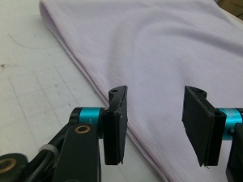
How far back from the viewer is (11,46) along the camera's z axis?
0.629ft

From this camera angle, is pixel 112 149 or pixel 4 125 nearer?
pixel 112 149

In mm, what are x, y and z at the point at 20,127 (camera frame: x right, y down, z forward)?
(-72, 26, 134)

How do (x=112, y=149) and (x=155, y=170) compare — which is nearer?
(x=112, y=149)

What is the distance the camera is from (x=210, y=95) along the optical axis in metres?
0.20

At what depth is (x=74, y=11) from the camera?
0.876ft

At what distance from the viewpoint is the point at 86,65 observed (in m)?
0.19

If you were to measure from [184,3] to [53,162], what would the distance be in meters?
0.43

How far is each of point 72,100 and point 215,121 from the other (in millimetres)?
121

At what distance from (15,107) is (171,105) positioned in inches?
5.38

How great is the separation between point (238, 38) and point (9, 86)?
39.0 centimetres

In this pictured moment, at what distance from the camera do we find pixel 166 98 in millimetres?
181

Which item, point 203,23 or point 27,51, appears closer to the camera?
point 27,51

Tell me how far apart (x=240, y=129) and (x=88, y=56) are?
17.2 cm

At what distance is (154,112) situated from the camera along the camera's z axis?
16.5cm

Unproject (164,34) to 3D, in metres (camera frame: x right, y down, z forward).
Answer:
(0.069, -0.092, 0.279)

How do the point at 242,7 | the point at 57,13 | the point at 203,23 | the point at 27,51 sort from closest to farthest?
the point at 27,51 < the point at 57,13 < the point at 203,23 < the point at 242,7

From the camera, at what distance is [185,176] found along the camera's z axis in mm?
128

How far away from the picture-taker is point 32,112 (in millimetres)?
144

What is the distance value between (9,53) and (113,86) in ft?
0.35

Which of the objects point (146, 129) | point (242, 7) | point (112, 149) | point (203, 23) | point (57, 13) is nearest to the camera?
point (112, 149)

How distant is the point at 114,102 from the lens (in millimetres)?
84

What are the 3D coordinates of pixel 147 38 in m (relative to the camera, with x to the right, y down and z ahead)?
(0.038, -0.078, 0.258)
